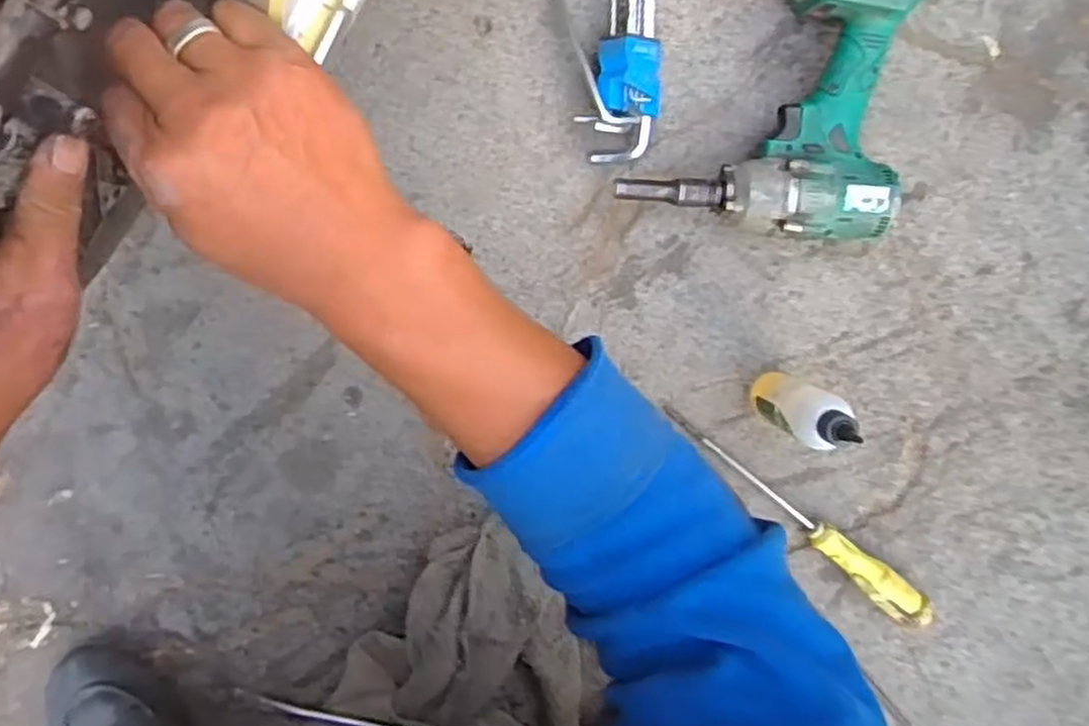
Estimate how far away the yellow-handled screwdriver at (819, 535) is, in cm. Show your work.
Edges: (668, 407), (928, 624)
Actual size parallel to the image plane ≈ 26.8 cm
Apparent size = sqrt((928 - 668)^2 + (624 - 407)^2) = 339 px
Focal length ≈ 800 px
Depth = focal length * actual size / apparent size = 800 * 26.8 / 339 = 63.2 cm
